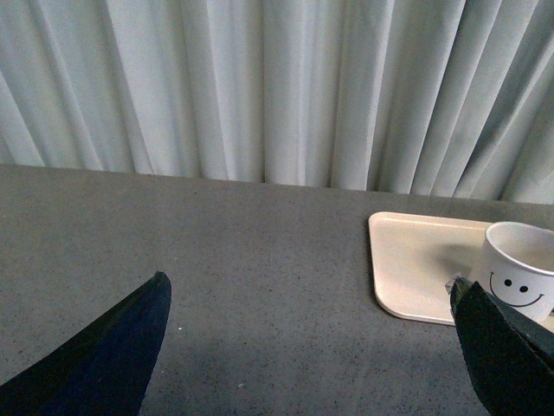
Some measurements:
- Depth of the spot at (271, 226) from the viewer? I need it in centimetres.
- Approx. 55.5 cm
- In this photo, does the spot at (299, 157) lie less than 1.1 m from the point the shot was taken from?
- Yes
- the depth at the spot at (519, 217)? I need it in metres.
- Approx. 0.589 m
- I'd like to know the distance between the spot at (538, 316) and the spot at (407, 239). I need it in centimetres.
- Approx. 19.6 cm
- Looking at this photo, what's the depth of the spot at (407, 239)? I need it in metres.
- Approx. 0.529 m
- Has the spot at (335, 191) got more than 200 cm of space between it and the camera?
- No
